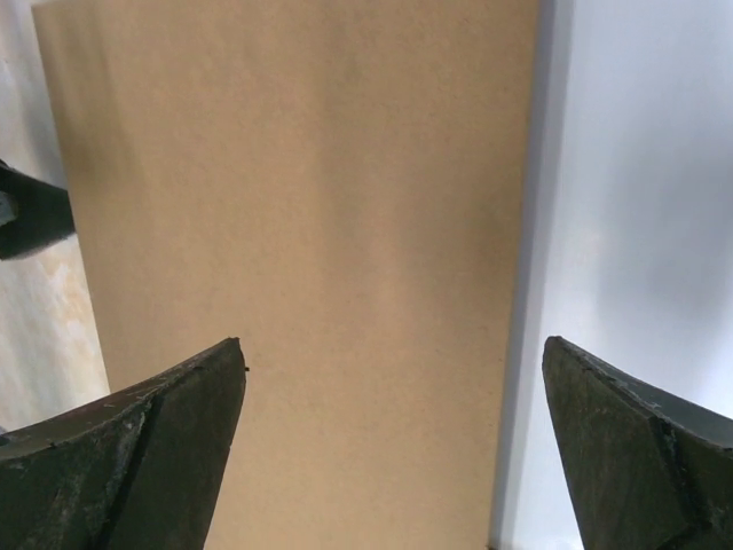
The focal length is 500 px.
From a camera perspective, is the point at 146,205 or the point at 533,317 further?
the point at 146,205

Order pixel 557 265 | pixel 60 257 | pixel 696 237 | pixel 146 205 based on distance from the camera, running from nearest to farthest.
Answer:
pixel 696 237 → pixel 557 265 → pixel 146 205 → pixel 60 257

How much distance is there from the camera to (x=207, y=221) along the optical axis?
10.93 inches

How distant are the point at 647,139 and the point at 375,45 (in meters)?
0.108

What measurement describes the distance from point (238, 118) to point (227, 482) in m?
0.240

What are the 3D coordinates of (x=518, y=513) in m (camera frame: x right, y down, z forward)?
(0.069, 0.108, 0.218)

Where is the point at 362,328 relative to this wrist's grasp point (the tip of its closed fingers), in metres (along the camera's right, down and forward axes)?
(-0.010, 0.004, 0.089)

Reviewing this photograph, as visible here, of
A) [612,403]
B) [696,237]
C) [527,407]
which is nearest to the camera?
[612,403]

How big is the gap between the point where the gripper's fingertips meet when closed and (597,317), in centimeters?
8.0

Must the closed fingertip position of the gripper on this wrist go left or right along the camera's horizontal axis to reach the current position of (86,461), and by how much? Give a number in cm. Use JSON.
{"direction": "left", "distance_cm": 5.0}

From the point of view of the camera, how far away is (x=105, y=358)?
38.4 cm

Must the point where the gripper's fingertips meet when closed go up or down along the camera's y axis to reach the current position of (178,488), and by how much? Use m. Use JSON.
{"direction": "down", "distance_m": 0.023}

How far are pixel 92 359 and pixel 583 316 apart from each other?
0.410 m

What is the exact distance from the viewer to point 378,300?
0.228 metres

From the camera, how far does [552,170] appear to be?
0.169 m

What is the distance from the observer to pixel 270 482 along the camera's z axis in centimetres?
31.5

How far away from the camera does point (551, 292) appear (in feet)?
0.595

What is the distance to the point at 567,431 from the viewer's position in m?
0.122

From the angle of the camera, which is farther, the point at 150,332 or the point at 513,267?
the point at 150,332

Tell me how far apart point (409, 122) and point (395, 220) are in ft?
0.134

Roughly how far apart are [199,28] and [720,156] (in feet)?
0.753

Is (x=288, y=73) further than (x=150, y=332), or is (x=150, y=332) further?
(x=150, y=332)

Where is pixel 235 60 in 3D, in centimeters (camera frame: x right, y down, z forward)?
(-6.1, -10.1, 23.8)

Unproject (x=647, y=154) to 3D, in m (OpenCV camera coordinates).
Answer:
(0.090, -0.039, 0.150)

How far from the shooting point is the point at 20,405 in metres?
0.586

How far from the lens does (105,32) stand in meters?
0.287

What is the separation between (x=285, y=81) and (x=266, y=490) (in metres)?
0.245
